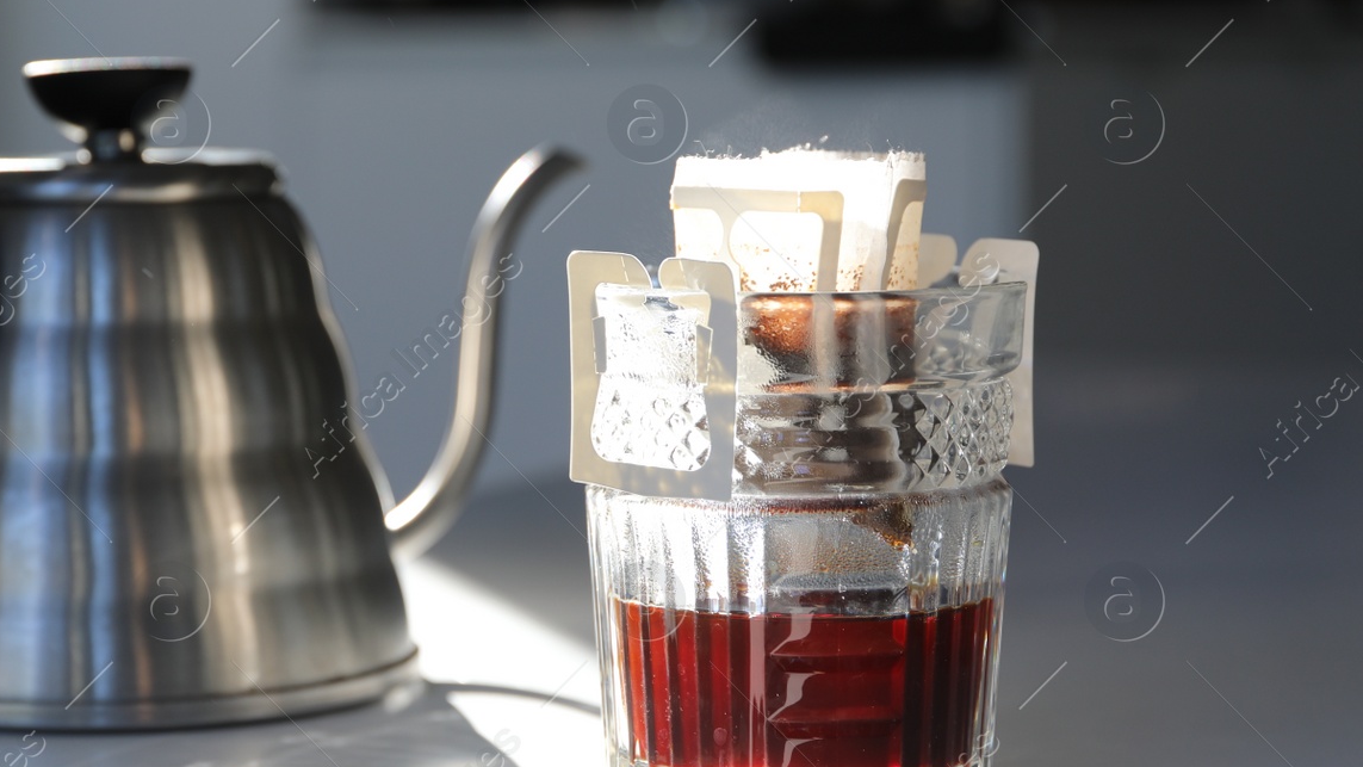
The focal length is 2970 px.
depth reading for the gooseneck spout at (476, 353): 89 cm.
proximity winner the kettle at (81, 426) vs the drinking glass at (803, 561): The drinking glass.
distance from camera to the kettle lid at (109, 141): 81 cm.
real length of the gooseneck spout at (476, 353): 12 cm.
